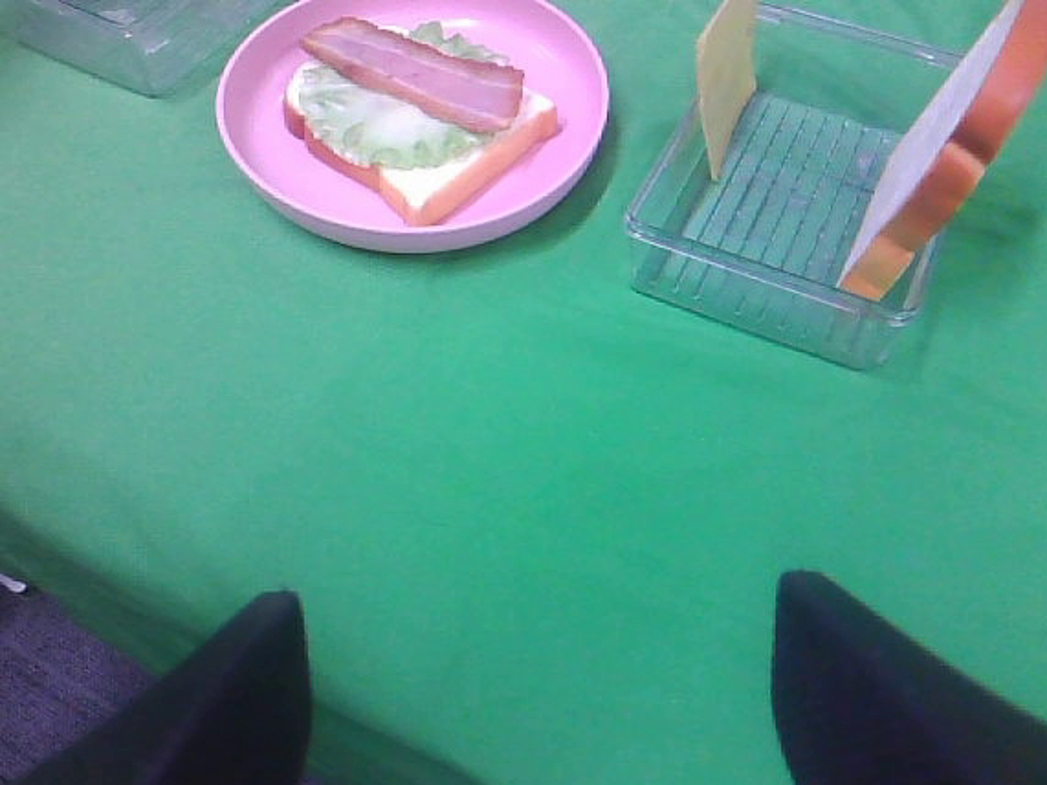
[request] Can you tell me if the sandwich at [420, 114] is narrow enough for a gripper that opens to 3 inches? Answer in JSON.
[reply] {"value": false}
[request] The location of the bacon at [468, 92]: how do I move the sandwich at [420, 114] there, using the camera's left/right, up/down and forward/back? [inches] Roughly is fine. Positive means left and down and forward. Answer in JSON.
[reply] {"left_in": -1, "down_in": 0, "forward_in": 0}
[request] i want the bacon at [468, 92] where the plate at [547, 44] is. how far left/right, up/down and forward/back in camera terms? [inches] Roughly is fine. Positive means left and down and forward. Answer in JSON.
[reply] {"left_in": -2, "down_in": -2, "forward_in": 2}
